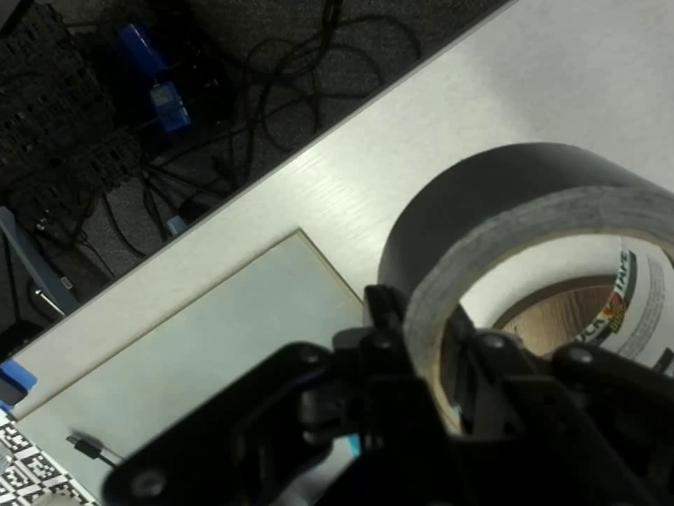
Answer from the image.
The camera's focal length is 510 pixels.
<question>Do you think pixel x=260, y=403 or pixel x=374, y=182 is closer to the camera?</question>
<answer>Pixel x=260, y=403.</answer>
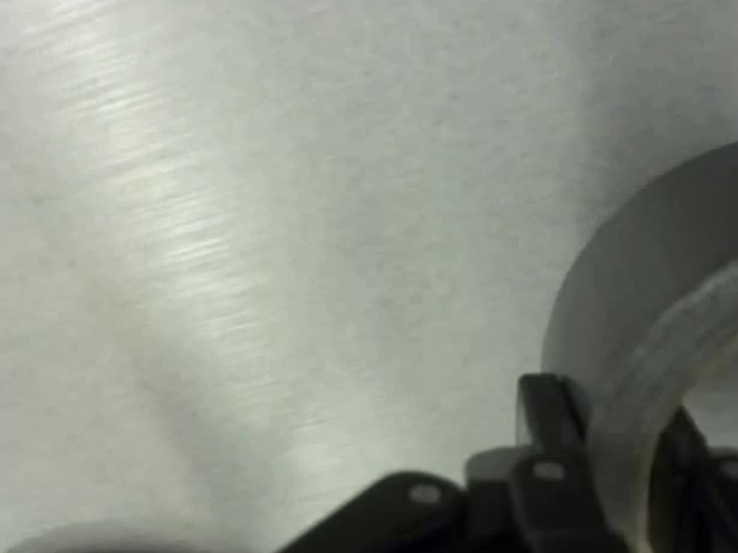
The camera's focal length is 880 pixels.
<question>Do you think pixel x=0, y=528 or pixel x=360, y=539 is closer to the camera?</question>
<answer>Pixel x=360, y=539.</answer>
